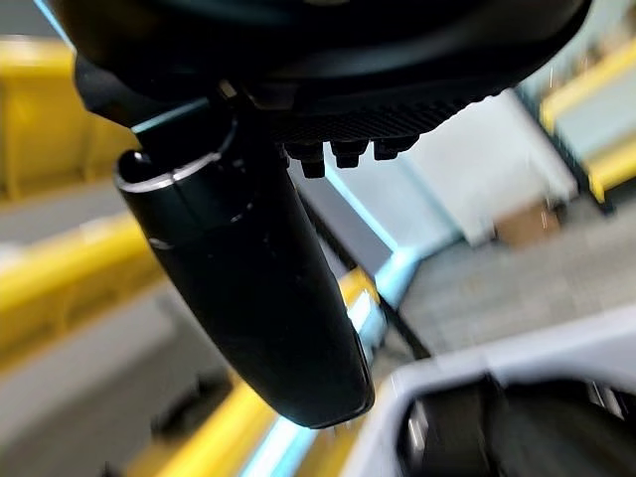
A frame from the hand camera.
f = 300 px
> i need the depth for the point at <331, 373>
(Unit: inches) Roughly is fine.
3 in.
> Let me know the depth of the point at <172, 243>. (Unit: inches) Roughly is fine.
2 in.
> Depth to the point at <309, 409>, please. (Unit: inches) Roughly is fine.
3 in.
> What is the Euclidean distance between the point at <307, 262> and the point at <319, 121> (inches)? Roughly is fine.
1 in.
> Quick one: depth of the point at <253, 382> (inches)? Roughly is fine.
3 in.
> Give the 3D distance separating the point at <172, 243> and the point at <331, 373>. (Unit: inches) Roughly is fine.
2 in.
